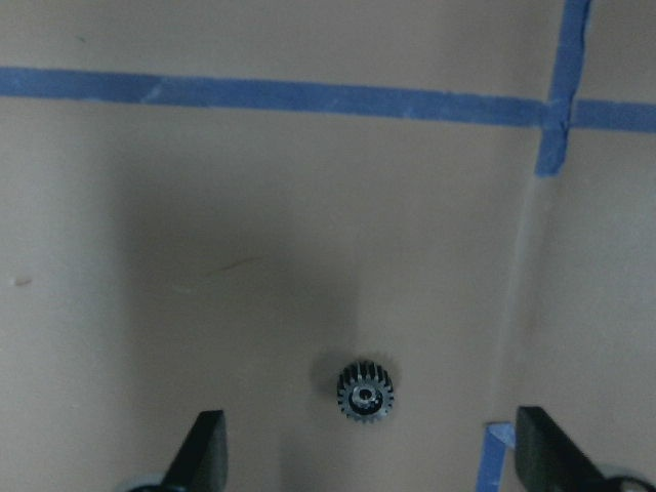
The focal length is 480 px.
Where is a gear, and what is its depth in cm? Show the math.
Position in the image: (365, 392)
Endpoints: (337, 391), (393, 391)
Apparent span = 393 − 337 = 56 px
Real span ≈ 2.3 cm
Distance from the camera = focal length × real span ÷ apparent span = 480 × 2.3 ÷ 56 = 19.7 cm
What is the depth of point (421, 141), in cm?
17.1
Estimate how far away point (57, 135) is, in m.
0.170
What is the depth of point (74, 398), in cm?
20.3
